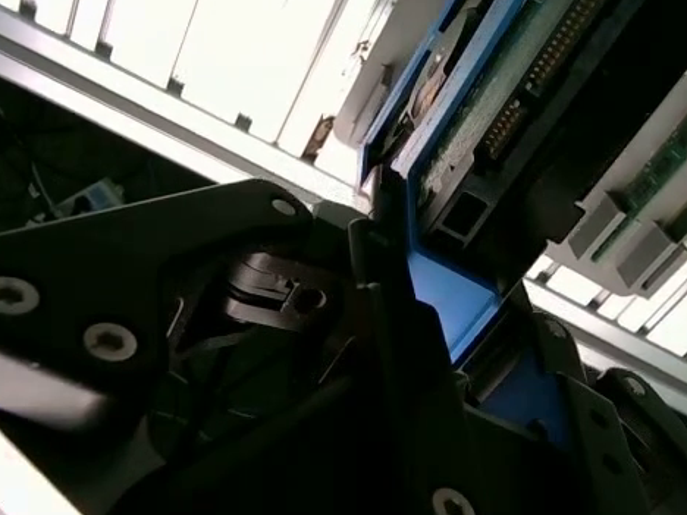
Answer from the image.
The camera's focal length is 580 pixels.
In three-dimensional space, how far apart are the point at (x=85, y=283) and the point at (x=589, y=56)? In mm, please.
100
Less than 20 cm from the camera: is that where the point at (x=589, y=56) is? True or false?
true
